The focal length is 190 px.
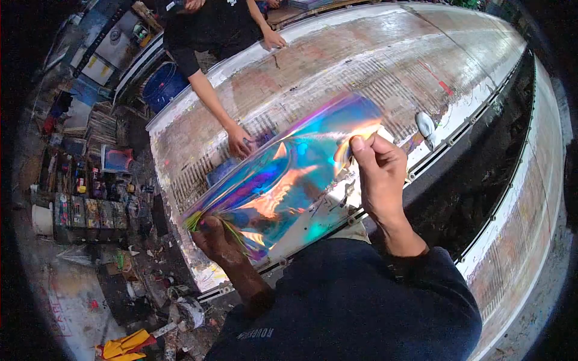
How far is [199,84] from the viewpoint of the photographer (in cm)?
63.5

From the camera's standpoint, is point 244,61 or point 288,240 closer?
point 288,240

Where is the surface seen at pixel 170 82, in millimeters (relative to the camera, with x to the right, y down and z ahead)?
(-1018, -845, 1073)

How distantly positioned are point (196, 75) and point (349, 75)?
717 mm

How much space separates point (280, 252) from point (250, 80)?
34.55 inches

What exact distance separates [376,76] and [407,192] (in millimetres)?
936

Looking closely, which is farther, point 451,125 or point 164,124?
point 164,124

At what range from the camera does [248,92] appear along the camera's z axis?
861 mm

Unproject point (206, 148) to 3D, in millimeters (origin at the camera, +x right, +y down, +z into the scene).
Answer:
(-452, -189, 853)

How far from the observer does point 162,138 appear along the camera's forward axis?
0.926m

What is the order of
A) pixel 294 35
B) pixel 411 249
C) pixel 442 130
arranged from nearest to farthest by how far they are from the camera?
pixel 411 249
pixel 442 130
pixel 294 35

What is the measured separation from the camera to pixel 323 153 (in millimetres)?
225

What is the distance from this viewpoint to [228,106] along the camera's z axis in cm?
87.9

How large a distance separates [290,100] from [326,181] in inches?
27.41

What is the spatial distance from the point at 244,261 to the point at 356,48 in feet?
3.673

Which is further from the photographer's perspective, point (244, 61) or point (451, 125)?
point (244, 61)

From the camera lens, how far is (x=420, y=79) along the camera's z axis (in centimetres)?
70.2

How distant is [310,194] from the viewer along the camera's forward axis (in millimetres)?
247

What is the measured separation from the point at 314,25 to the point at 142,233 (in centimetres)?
269.9

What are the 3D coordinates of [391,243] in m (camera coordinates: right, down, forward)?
(0.161, 0.097, 0.271)

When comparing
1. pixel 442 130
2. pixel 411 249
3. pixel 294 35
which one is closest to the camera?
pixel 411 249

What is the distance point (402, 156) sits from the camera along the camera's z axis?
0.204 meters

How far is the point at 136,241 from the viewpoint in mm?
1580
